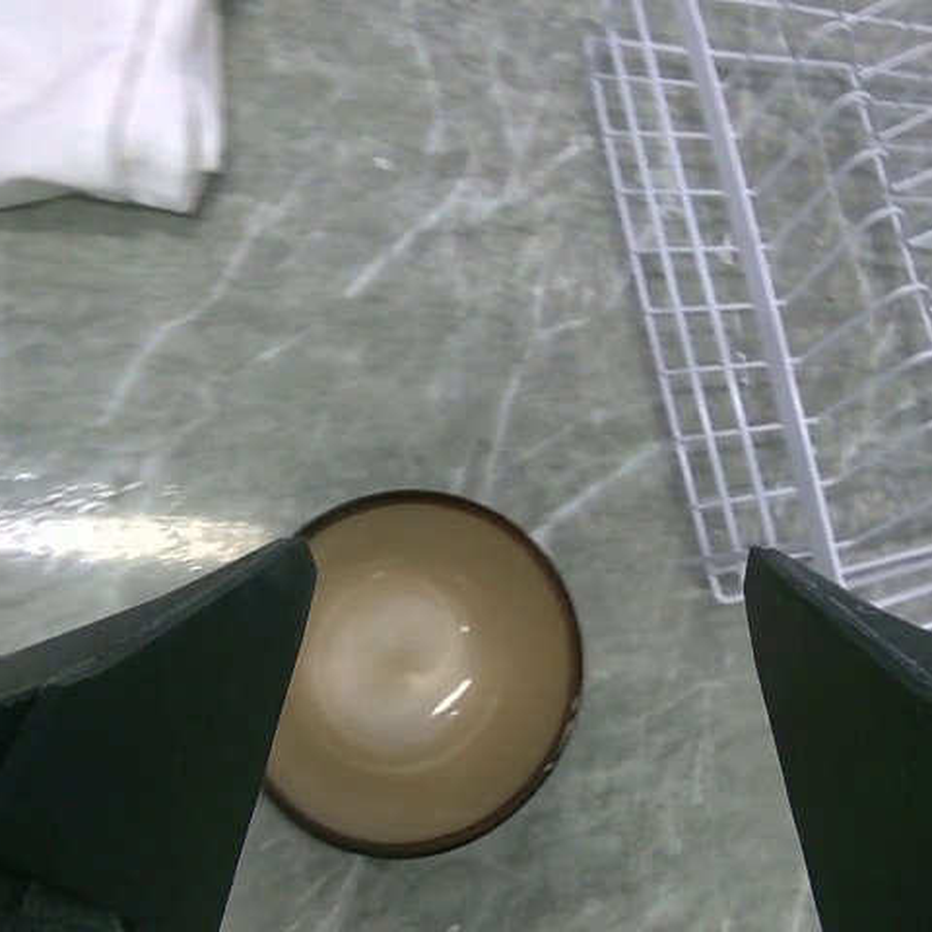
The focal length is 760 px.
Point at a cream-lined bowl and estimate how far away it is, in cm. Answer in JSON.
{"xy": [435, 680], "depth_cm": 29.2}
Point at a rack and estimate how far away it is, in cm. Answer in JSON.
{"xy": [898, 311], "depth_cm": 43.6}
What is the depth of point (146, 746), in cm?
9.1
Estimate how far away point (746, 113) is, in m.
0.42
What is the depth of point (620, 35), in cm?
39.9
